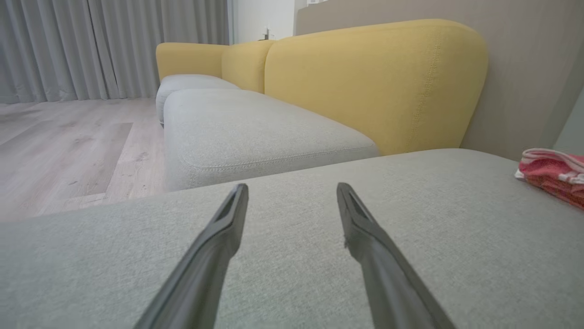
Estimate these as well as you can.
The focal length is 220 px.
### I want to know how far pixel (351, 88) is from the camera. Answer in a sentence.
It's roughly 78.5 centimeters from the lens.

### Given pixel (213, 138) and pixel (208, 238), return the one farther from the camera. Answer in a sentence.
Pixel (213, 138) lies farther out.

### What's the range from the camera to pixel (464, 85)? Answer in a sentence.
Its depth is about 60.7 centimeters.

### I want to know how far pixel (163, 44) is from pixel (464, 85). Answer in a sentence.
I get 281.9 centimeters.

### What is the distance between the camera and pixel (409, 138)? Tell me briefly.
Roughly 63.8 centimeters.

### So how far away from us is pixel (163, 44) in this picture? Tell me briefly.
About 236.6 centimeters.

### Estimate the distance from the camera to pixel (135, 170). Answer in a sentence.
It's roughly 109.1 centimeters from the lens.

### If you measured straight from pixel (351, 88) to pixel (208, 238) with a ruler, what would you get? Tell me briefly.
roughly 81.8 centimeters

